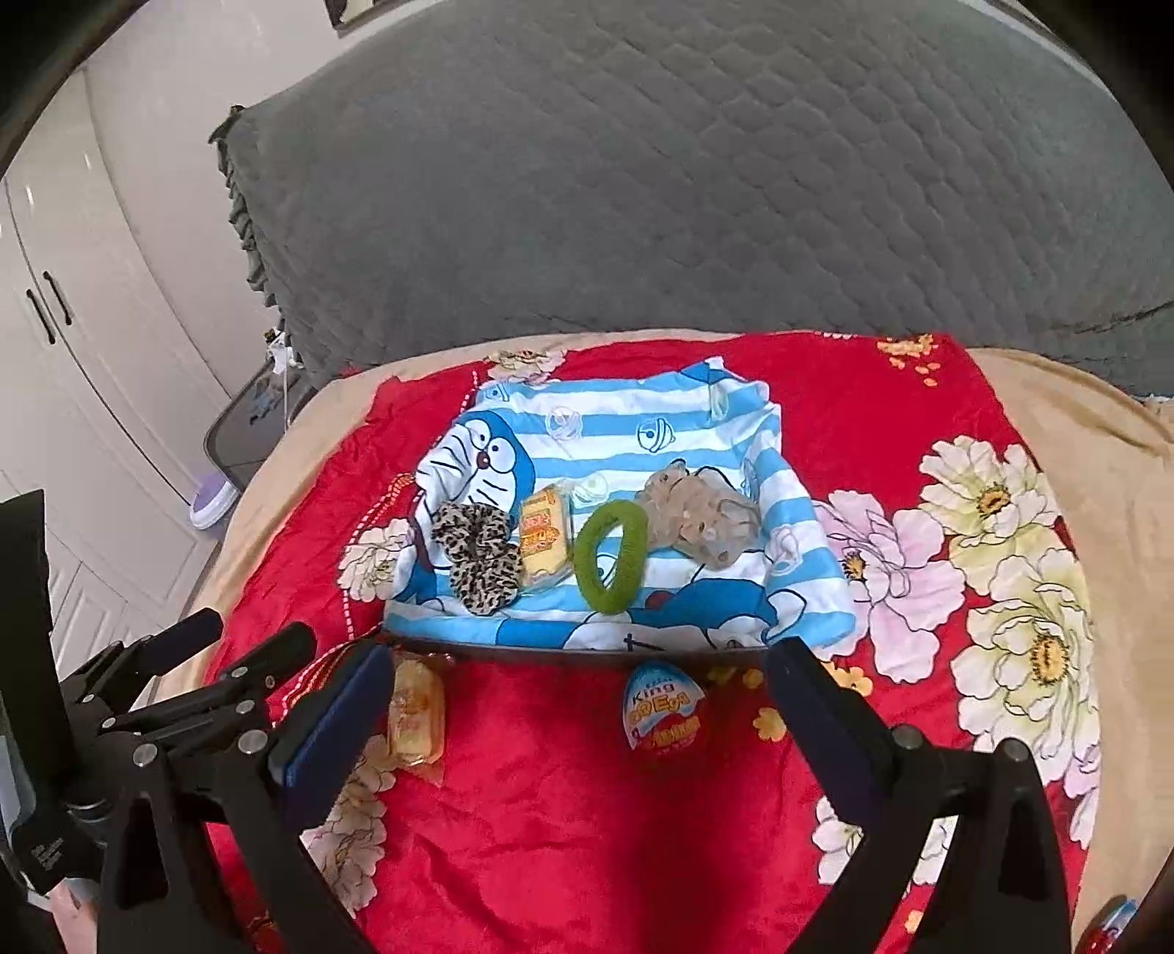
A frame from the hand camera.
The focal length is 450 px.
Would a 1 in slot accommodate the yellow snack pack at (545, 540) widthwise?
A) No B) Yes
A) No

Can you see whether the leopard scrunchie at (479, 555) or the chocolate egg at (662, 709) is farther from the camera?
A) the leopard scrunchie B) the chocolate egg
A) the leopard scrunchie

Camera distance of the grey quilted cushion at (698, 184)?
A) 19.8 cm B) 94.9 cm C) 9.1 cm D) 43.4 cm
D) 43.4 cm

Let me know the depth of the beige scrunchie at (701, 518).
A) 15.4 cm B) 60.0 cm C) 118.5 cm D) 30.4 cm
D) 30.4 cm

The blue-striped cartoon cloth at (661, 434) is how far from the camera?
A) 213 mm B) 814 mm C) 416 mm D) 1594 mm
C) 416 mm

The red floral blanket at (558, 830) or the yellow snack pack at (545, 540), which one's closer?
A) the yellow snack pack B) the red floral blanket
B) the red floral blanket

